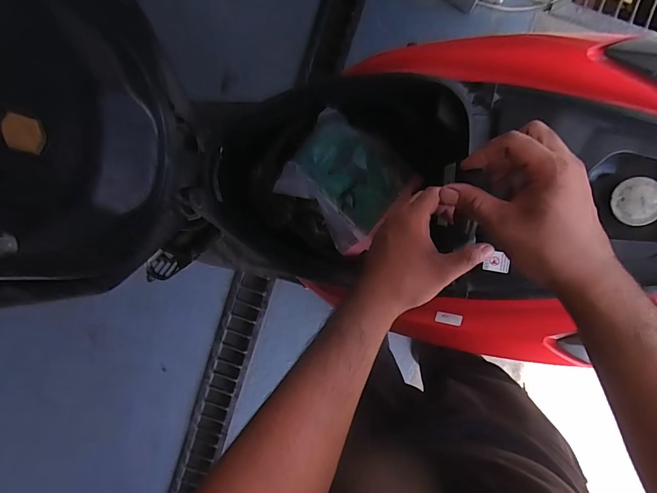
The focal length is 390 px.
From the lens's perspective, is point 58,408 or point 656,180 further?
point 58,408

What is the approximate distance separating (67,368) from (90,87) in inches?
50.96

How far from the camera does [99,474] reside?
5.080 feet

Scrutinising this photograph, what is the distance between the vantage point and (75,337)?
53.90 inches

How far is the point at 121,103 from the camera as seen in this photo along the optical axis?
0.539 meters

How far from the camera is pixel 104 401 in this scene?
4.983 ft

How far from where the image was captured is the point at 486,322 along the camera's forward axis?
0.474m

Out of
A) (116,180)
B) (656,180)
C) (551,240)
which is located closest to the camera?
(551,240)

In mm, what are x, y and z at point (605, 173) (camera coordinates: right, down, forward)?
(342, -90, 448)

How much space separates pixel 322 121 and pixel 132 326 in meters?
1.072

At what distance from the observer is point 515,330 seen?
45.4 centimetres

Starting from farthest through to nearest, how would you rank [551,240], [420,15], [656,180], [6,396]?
[6,396]
[420,15]
[656,180]
[551,240]

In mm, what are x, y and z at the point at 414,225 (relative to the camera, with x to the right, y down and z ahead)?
(83, -20, 362)

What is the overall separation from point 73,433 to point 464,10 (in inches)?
78.40

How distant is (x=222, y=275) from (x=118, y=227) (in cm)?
99.9

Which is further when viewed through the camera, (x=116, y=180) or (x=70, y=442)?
(x=70, y=442)

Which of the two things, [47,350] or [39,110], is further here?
[47,350]

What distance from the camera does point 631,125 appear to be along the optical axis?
41.1 cm

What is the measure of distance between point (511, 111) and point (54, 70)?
51.4 centimetres

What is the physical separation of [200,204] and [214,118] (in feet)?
0.436

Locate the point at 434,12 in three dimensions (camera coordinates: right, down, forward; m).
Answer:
(0.312, -0.680, 1.100)

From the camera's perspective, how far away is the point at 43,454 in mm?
1559

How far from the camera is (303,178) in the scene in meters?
0.682
